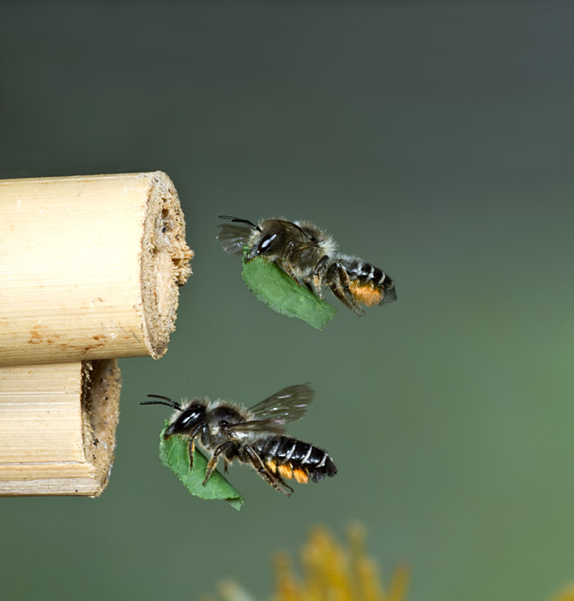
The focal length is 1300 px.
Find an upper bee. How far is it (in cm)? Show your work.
Pixel: (310, 259)
Edges: (220, 218), (395, 297)
Size in pixels = √((395 - 220)² + (297 - 218)²) = 192 px
Real size ≈ 1.3 cm
Distance from the camera = focal length × real size / size in pixels = 1300 × 1.3 / 192 = 8.8 cm
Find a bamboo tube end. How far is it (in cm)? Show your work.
Pixel: (163, 262)
Edges: (158, 358), (165, 174)
Size in pixels = √((165 - 158)² + (358 - 174)²) = 184 px
Real size ≈ 1.1 cm
Distance from the camera = focal length × real size / size in pixels = 1300 × 1.1 / 184 = 7.8 cm
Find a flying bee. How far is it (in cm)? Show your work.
Pixel: (252, 436)
Edges: (141, 403), (329, 457)
Size in pixels = √((329 - 141)² + (457 - 403)²) = 196 px
Real size ≈ 1.3 cm
Distance from the camera = focal length × real size / size in pixels = 1300 × 1.3 / 196 = 8.6 cm
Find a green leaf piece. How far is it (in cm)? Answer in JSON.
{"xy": [285, 294], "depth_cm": 8.4}
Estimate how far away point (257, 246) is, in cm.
8.5
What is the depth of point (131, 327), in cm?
7.5
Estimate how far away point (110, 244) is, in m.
0.074
